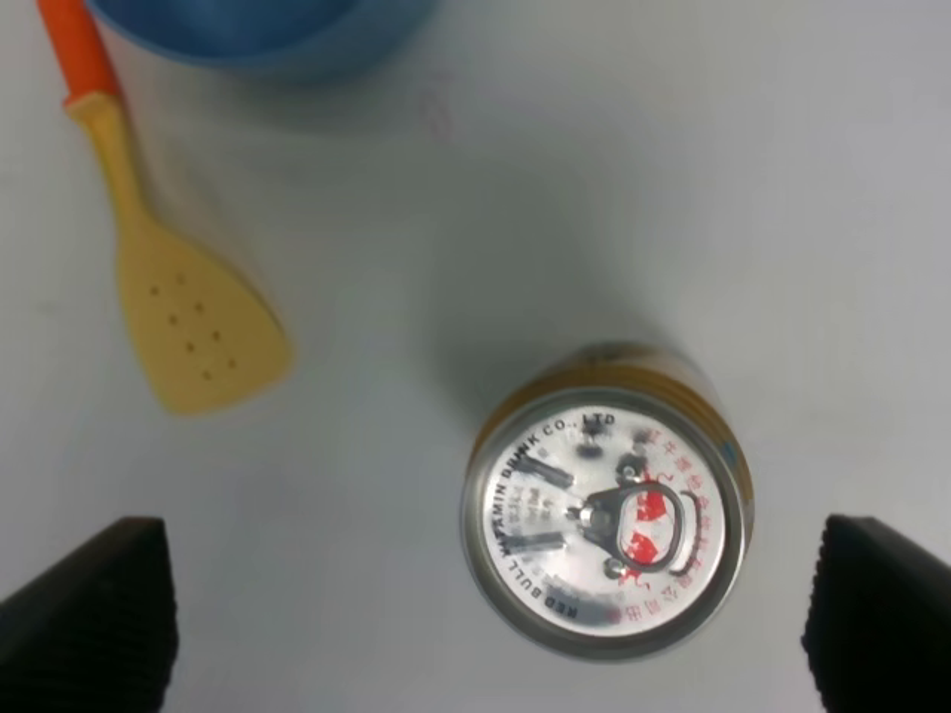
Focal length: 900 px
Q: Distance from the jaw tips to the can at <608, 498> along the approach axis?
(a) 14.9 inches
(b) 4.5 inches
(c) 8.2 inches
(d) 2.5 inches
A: d
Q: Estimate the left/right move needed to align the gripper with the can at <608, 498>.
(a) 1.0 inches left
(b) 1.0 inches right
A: b
